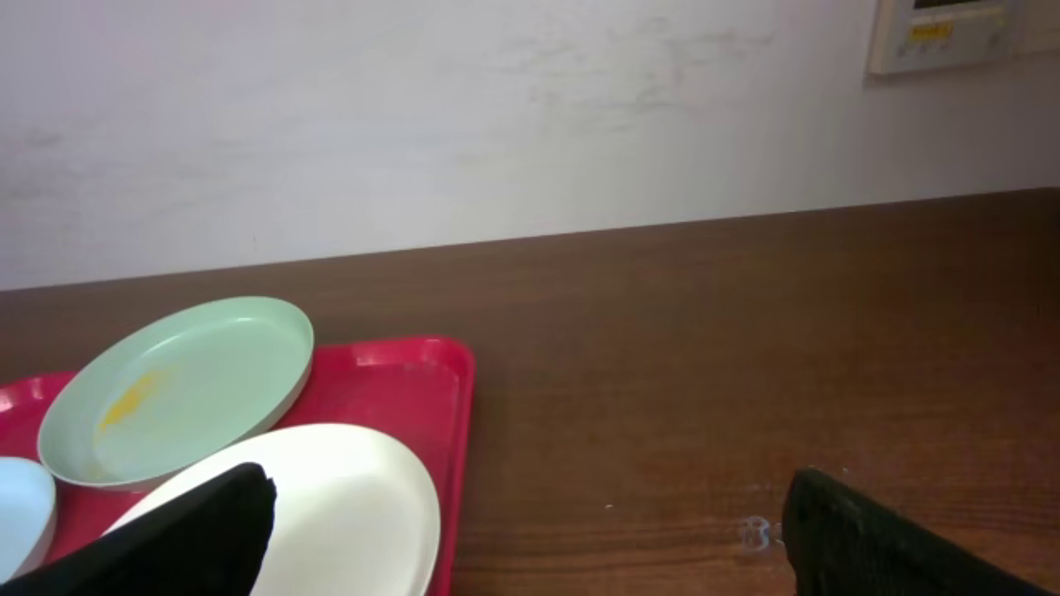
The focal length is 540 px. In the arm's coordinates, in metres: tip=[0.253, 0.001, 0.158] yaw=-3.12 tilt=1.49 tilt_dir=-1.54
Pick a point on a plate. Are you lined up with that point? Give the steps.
Plate: at (192, 386)
Spot straight below the gripper: below the image
Offset right in the image ~ -0.281 m
Offset up in the image ~ 0.262 m
Image right, in the arm's axes = (cos(yaw), sin(yaw)) = (cos(-3.12), sin(-3.12)) = (-1.000, -0.022)
Image up, in the arm's axes = (-sin(yaw), cos(yaw)) = (0.022, -1.000)
Move = offset right * image right + offset up * image up = -0.281 * (-1.000, -0.022) + 0.262 * (0.022, -1.000) = (0.287, -0.256) m
Goal = tip + move = (0.253, 0.001) + (0.287, -0.256) = (0.540, -0.255) m
Length of the move = sqrt(0.287**2 + (-0.256)**2) = 0.385 m
Lined up (within 0.02 m)? 0.385 >= 0.02, so no
